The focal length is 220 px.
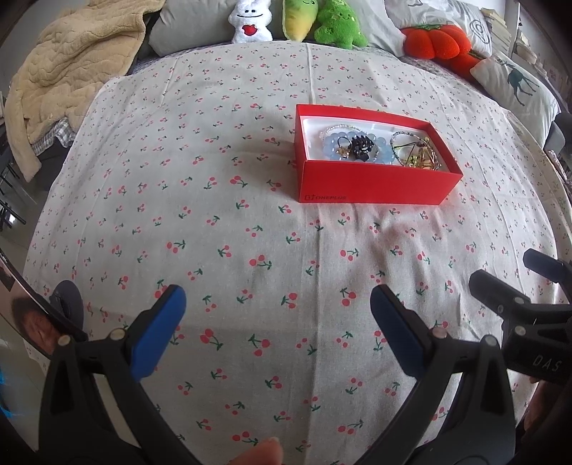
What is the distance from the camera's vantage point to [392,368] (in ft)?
0.409

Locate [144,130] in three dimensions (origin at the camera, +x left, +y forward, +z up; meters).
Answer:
(0.218, 0.293, 0.159)

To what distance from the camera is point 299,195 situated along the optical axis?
0.205m

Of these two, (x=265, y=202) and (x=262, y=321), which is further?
(x=265, y=202)

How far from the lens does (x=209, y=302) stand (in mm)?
163

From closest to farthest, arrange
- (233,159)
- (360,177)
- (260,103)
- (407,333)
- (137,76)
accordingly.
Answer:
1. (407,333)
2. (360,177)
3. (233,159)
4. (260,103)
5. (137,76)

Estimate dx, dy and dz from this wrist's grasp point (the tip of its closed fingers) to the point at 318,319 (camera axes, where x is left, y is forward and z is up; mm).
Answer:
(-32, 22, -36)

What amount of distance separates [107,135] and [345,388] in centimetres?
55.2

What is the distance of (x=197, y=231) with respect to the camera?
0.194 m

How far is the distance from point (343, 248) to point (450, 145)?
10.92 inches

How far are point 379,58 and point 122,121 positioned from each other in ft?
1.909

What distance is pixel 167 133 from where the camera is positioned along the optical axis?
281mm

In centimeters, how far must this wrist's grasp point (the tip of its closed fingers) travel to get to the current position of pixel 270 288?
4.2

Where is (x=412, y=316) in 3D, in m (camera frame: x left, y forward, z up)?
(-0.056, 0.072, -0.037)

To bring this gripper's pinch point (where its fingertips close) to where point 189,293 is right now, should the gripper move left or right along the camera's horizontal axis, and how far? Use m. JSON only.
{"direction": "left", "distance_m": 0.072}

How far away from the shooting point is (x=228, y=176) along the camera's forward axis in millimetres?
222

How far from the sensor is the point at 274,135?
259mm

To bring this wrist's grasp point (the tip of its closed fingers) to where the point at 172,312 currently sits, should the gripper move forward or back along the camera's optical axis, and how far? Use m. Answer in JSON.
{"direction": "back", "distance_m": 0.043}

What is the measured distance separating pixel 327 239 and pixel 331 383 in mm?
121

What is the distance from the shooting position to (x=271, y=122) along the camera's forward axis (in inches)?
10.68

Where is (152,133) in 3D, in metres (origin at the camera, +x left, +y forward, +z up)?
(0.194, 0.284, 0.145)

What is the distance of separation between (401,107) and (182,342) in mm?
458

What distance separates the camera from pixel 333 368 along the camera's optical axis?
13.0 centimetres

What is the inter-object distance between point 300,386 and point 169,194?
0.711 feet

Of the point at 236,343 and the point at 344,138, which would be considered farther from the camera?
the point at 344,138

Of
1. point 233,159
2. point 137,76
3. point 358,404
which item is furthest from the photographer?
point 137,76

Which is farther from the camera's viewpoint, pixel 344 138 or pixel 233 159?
pixel 233 159
